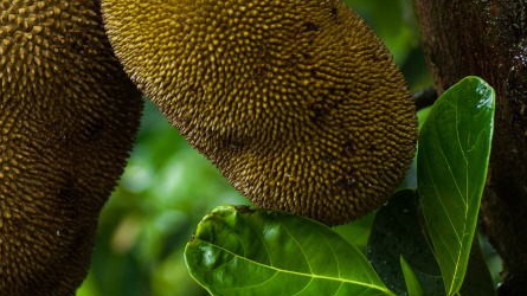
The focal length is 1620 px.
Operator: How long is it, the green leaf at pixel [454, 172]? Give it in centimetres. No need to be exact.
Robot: 14 cm.
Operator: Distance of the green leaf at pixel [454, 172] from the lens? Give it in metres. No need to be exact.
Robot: 1.03 m.
